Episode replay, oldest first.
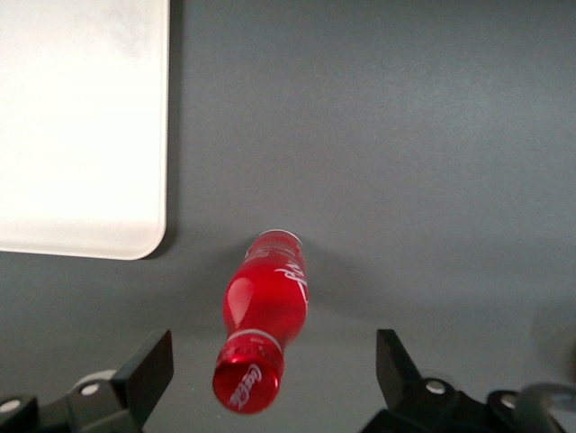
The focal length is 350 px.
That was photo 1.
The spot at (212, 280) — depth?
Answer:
12.5 inches.
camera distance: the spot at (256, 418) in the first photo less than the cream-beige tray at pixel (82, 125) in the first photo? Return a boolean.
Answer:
False
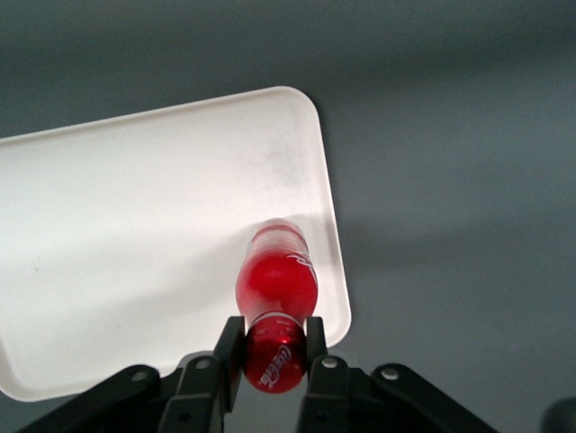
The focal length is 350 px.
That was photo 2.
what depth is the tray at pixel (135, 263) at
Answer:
13.9 inches.
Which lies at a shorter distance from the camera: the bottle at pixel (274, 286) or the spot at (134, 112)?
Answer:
The bottle at pixel (274, 286).
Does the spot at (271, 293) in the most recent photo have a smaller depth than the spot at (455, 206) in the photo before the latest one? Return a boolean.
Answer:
True
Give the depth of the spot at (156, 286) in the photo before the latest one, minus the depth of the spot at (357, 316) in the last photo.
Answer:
-2.2 inches.
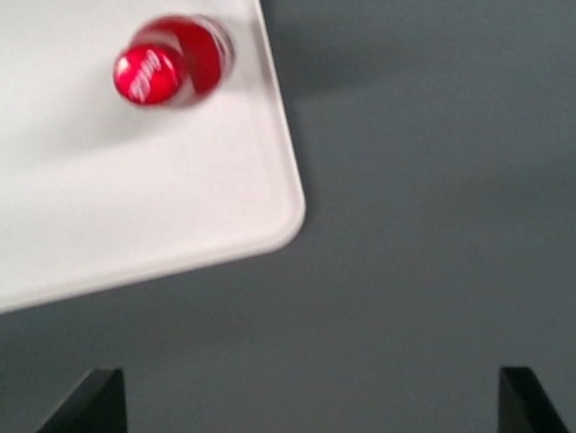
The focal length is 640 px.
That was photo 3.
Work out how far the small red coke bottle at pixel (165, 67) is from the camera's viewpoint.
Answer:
10.9 inches.
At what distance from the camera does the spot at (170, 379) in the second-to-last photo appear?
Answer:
4.1 inches.
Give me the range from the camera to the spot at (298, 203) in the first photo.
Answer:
12.1 inches.
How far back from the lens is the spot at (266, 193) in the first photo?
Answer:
12.1 inches.
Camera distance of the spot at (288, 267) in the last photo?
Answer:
19.4 inches.
